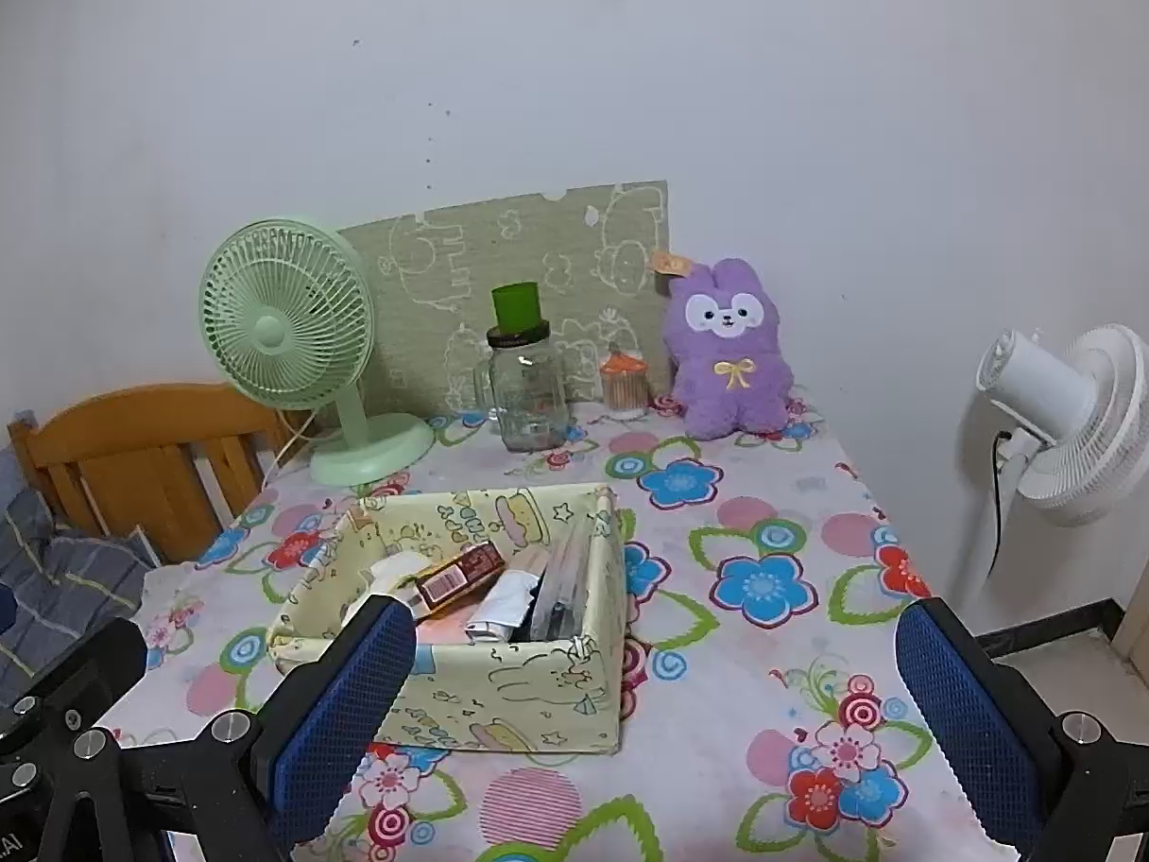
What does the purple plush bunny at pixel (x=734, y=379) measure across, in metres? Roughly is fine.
~0.12 metres
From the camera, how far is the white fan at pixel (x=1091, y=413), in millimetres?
~589 millimetres
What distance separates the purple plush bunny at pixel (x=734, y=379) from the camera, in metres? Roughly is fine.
~0.63 metres
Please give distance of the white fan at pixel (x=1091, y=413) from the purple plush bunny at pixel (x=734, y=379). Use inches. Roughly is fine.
~19 inches
